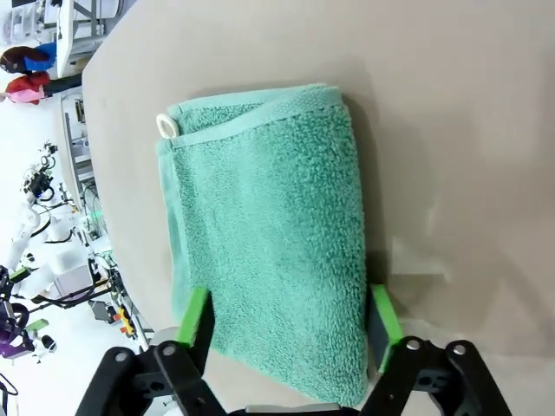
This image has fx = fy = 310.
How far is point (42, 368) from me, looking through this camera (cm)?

271.7 cm

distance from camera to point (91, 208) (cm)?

191.4 cm

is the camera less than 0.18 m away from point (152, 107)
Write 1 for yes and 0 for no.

0

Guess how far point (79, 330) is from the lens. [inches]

135.7 in

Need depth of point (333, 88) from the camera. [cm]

12.0 cm

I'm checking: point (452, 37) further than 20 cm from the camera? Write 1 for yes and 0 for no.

0

